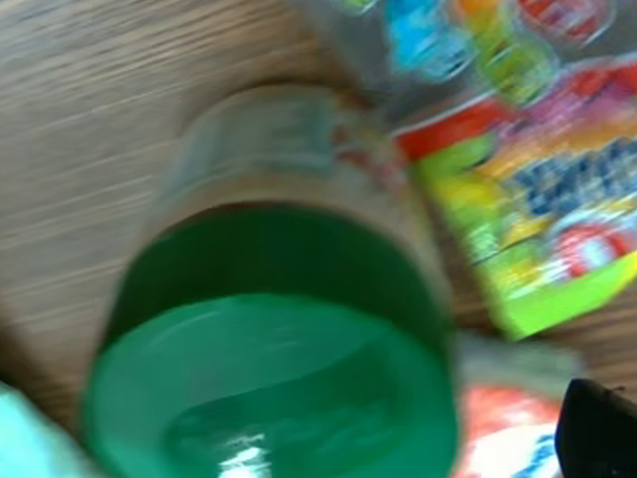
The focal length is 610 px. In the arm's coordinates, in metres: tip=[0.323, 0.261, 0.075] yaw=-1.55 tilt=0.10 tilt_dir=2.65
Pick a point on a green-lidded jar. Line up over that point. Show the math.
Green-lidded jar: at (268, 402)
Where the gripper would land: (266, 382)
Offset right in the picture ≈ 0.001 m
Offset up in the picture ≈ -0.004 m
Picture right, in the arm's axes = (cos(yaw), sin(yaw)) = (cos(-1.55), sin(-1.55)) = (0.021, -1.000)
Picture up, in the arm's axes = (-sin(yaw), cos(yaw)) = (1.000, 0.021)
Move = offset right × picture right + offset up × picture up = 0.001 × (0.021, -1.000) + (-0.004) × (1.000, 0.021) = (-0.004, -0.001) m
Goal = tip + move = (0.323, 0.261) + (-0.004, -0.001) = (0.319, 0.260) m
Distance to move = √((-0.004)² + (-0.001)²) = 0.004 m
Lined up before moving (within 0.02 m)? 0.004 < 0.02, so yes
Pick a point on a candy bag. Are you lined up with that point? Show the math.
Candy bag: at (585, 6)
Where the gripper would land: (266, 382)
Offset right in the picture ≈ 0.058 m
Offset up in the picture ≈ 0.050 m
Picture right, in the arm's axes = (cos(yaw), sin(yaw)) = (cos(-1.55), sin(-1.55)) = (0.021, -1.000)
Picture up, in the arm's axes = (-sin(yaw), cos(yaw)) = (1.000, 0.021)
Move = offset right × picture right + offset up × picture up = 0.058 × (0.021, -1.000) + 0.050 × (1.000, 0.021) = (0.051, -0.057) m
Goal = tip + move = (0.323, 0.261) + (0.051, -0.057) = (0.374, 0.204) m
Distance to move = √(0.051² + (-0.057)²) = 0.076 m
Lined up (within 0.02 m)? 0.076 ≥ 0.02, so no
